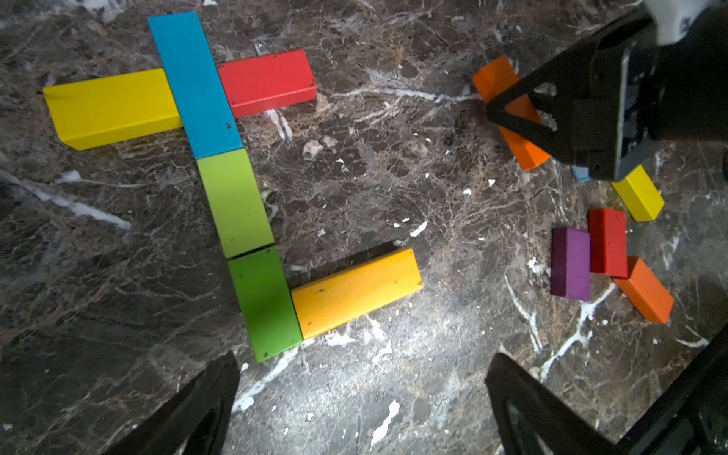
Teleop here, how wide is the yellow crossbar block at column 339, row 297 so I can set the jaws?
I'd say 3.0 cm.
What's the end-to-end length of the yellow crossbar block at column 339, row 297?
8.9 cm end to end.
Length of the light green block at column 226, row 171?
My estimate is 6.0 cm.
Not the length, the width: how wide is the light green block at column 226, row 171?
2.9 cm
